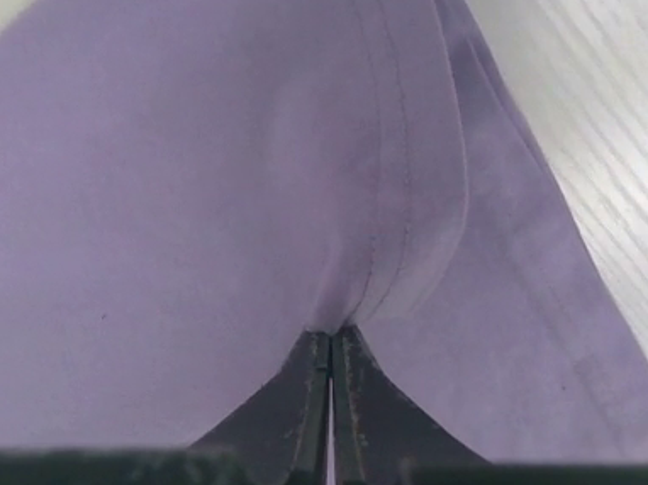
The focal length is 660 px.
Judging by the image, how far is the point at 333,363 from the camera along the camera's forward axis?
0.379ft

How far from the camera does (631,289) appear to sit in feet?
0.643

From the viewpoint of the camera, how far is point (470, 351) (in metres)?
0.207

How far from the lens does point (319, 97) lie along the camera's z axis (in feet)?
0.633

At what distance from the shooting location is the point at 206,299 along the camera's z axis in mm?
224

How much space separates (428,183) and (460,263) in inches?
1.08

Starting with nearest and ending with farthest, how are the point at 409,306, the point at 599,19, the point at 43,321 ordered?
the point at 599,19
the point at 409,306
the point at 43,321

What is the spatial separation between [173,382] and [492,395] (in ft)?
0.370

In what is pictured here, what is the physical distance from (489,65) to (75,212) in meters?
0.143

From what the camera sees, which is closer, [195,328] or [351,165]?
[351,165]

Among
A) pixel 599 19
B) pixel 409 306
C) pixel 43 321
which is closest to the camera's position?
pixel 599 19

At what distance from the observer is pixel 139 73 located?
20.2cm

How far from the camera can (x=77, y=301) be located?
0.234 m

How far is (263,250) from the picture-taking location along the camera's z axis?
213 mm

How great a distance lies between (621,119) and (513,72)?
0.109ft

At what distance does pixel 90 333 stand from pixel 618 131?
18.7 cm

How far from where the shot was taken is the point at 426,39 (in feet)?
0.596

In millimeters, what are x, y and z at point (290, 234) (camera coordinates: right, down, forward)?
(-10, -2, 208)

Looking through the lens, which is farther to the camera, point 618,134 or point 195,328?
point 195,328

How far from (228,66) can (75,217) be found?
0.077 meters

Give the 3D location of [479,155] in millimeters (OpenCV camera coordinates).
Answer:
(45, -25, 188)

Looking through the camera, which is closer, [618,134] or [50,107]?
[618,134]

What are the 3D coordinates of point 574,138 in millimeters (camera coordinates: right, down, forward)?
(71, -30, 184)
